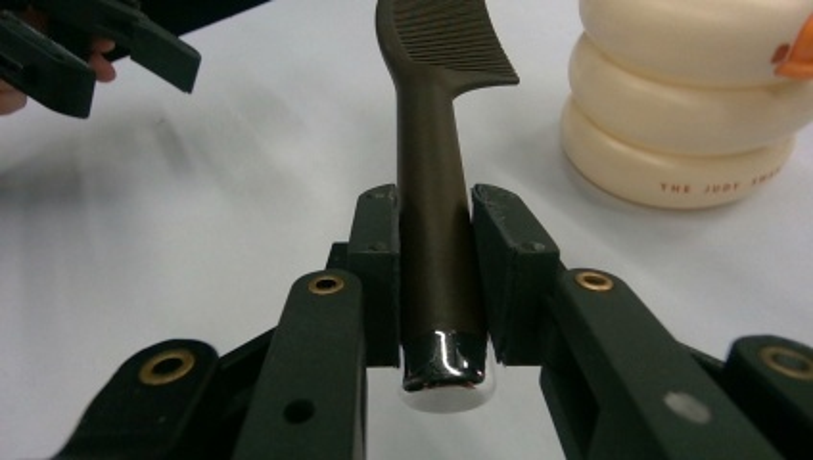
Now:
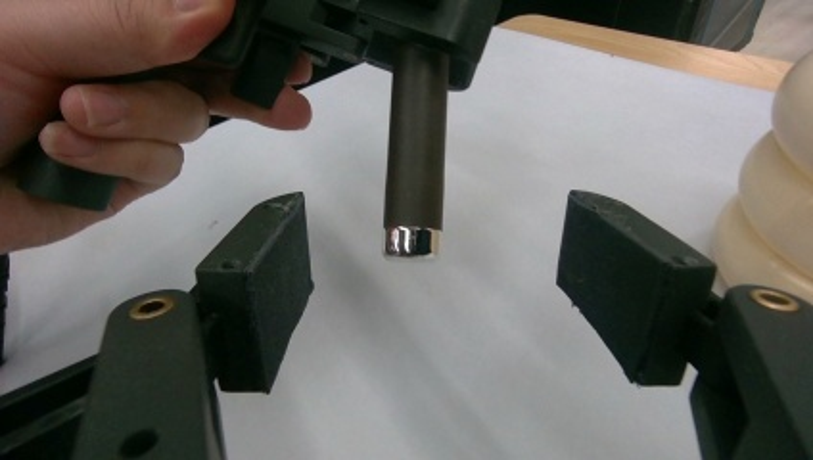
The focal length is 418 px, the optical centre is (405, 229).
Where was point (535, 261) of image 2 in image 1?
hidden
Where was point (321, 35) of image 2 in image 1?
out of view
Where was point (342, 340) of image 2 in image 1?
[260, 201]
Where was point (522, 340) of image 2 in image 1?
hidden
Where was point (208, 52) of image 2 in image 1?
out of view
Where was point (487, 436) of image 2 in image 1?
hidden
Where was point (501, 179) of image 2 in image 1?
hidden
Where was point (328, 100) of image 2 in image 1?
[274, 18]
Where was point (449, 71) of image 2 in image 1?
moved
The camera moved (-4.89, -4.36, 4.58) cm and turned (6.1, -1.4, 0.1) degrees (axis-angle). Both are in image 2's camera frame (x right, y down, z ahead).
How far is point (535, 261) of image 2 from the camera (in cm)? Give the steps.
In image 1: hidden, so can't triangulate
Depth ≈ 21.9 cm
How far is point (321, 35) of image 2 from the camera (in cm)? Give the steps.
In image 1: out of view, so can't triangulate
Depth ≈ 14.3 cm
